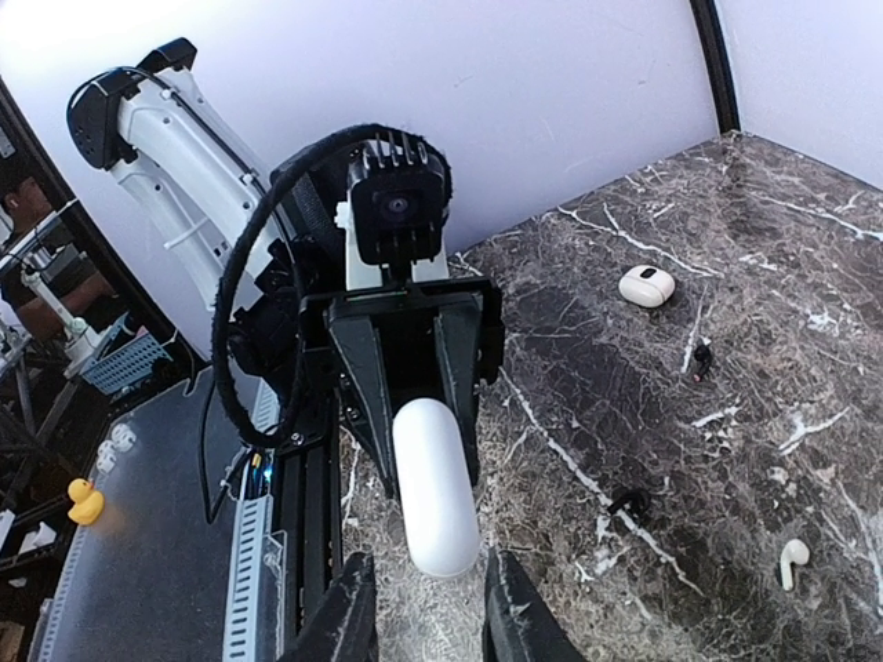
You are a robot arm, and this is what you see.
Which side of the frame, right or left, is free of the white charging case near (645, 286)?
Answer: Left
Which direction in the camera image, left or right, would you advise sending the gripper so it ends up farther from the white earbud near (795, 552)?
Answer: Left
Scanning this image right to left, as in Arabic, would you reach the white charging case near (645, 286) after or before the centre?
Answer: Before
